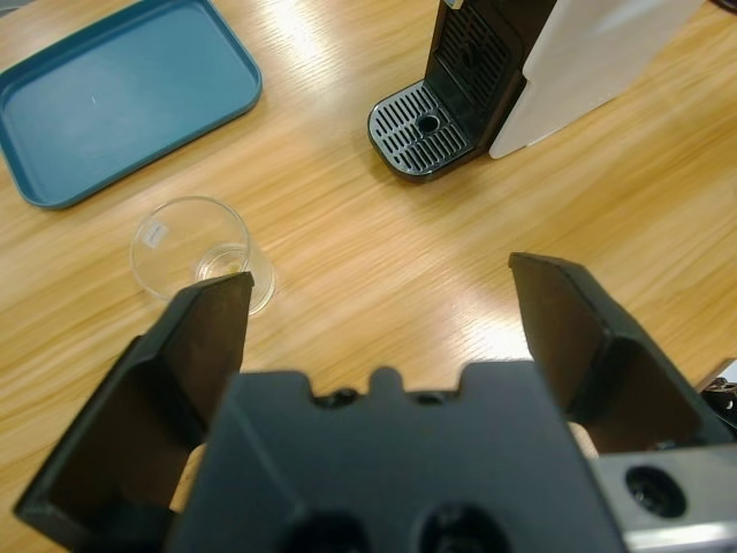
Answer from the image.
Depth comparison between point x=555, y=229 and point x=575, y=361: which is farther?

point x=555, y=229

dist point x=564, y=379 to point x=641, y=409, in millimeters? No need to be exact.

19

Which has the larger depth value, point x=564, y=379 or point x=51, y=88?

point x=51, y=88

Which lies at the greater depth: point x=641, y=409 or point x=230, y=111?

point x=230, y=111

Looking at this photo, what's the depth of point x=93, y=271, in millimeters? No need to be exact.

290

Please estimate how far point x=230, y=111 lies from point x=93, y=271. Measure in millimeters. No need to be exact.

186

